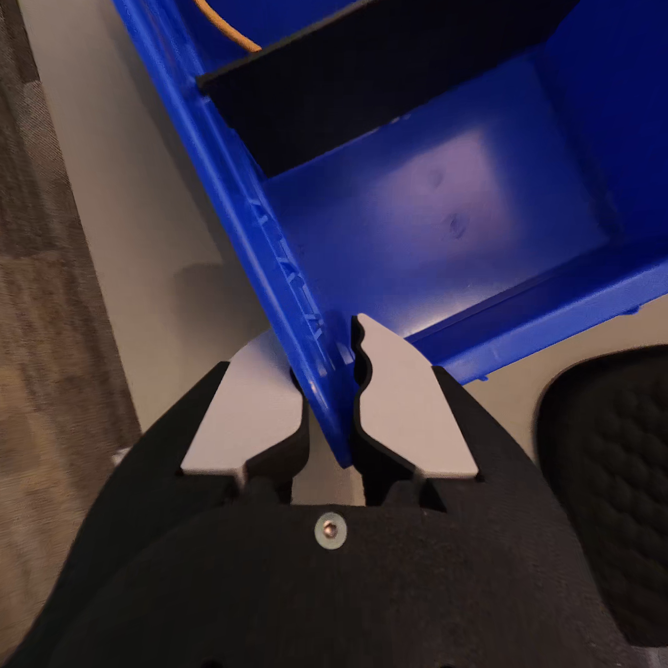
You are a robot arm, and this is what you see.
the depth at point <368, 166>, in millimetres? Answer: It's roughly 171 mm from the lens.
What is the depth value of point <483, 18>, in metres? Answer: Close to 0.12 m.
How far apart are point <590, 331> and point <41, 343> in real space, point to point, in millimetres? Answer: roughly 1379 mm
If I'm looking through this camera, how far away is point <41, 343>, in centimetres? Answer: Maybe 94 cm.
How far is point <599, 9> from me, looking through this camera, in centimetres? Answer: It's roughly 14 cm from the lens.
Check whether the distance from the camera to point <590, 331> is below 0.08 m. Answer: No.
